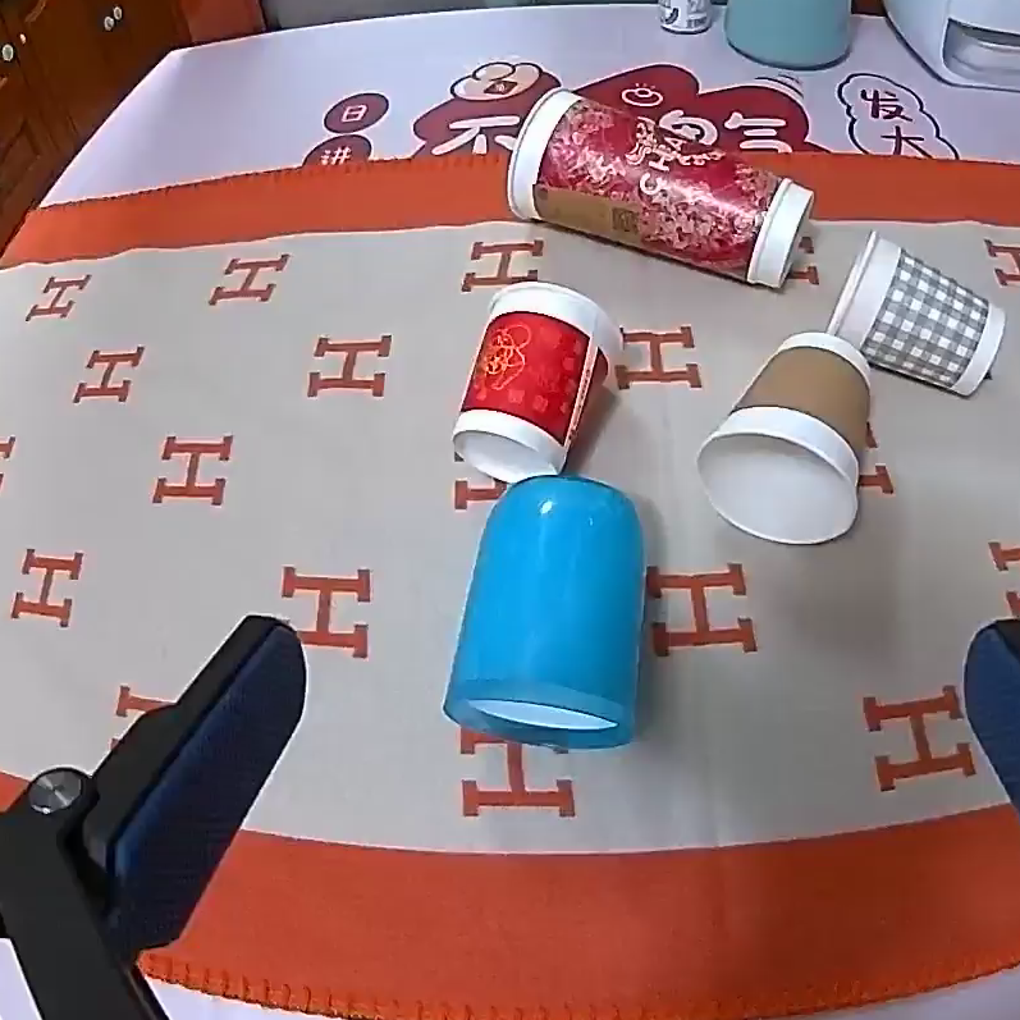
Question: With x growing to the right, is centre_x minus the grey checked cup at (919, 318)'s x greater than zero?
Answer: no

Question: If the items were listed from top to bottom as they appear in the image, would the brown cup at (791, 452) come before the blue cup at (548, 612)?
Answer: yes

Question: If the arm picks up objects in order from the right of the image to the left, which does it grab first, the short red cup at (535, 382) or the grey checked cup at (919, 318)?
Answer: the grey checked cup

